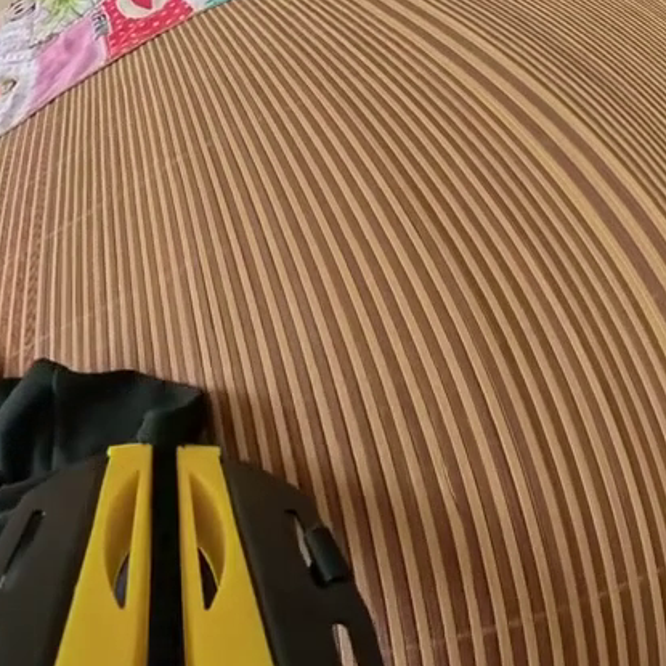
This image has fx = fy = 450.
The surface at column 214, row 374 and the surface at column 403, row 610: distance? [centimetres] 11.4 centimetres.
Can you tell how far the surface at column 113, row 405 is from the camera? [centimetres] 17.3 centimetres.
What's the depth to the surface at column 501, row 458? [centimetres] 14.8 centimetres.
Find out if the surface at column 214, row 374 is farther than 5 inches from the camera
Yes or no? Yes.
